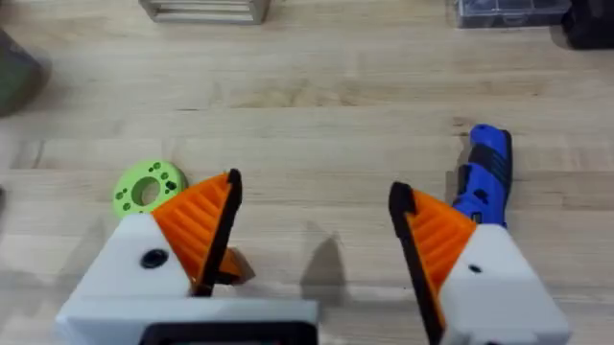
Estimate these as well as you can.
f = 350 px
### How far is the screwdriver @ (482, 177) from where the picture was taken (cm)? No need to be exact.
37 cm

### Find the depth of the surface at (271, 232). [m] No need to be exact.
0.41 m

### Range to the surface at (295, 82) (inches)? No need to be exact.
19 in

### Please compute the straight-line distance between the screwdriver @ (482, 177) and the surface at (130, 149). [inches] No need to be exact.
17 in

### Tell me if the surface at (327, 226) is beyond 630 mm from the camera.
no

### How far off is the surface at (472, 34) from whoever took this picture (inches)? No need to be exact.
19 in

